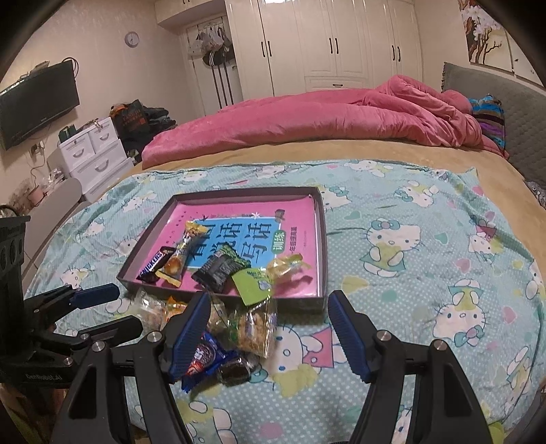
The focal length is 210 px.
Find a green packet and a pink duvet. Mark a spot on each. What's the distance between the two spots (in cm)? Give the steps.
Green packet: at (253, 284), depth: about 22.8 cm
Pink duvet: at (402, 108), depth: about 63.6 cm
Gap across the image: about 84.5 cm
Depth gap = 63.6 - 22.8 = 40.8 cm
Distance = sqrt(gap across the image^2 + depth gap^2) = sqrt(84.5^2 + 40.8^2) = 93.8 cm
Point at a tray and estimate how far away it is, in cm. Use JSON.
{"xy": [264, 222], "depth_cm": 35.4}
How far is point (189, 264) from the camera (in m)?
0.30
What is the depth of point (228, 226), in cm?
35.5
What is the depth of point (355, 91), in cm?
101.2
